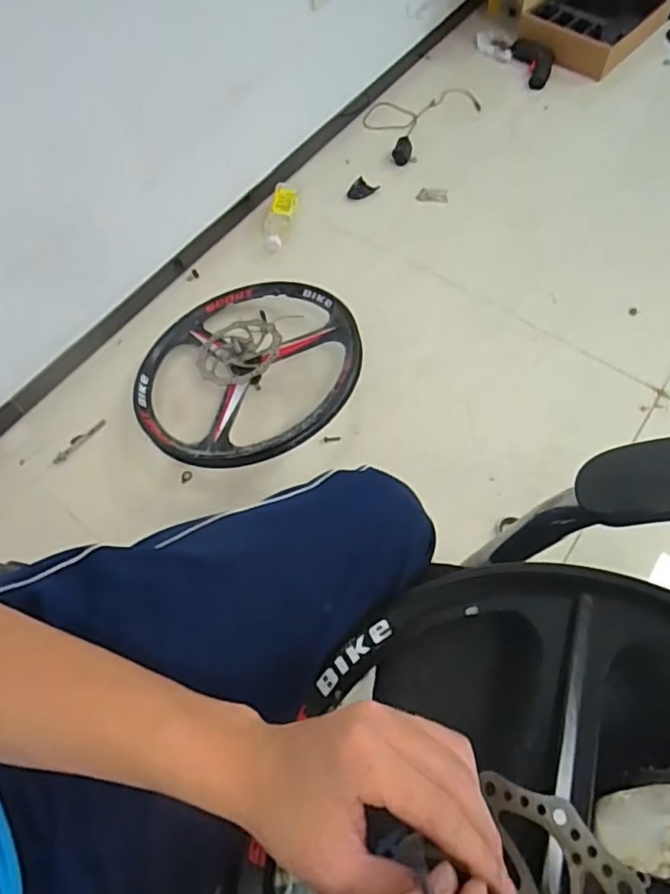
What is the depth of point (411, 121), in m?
1.433
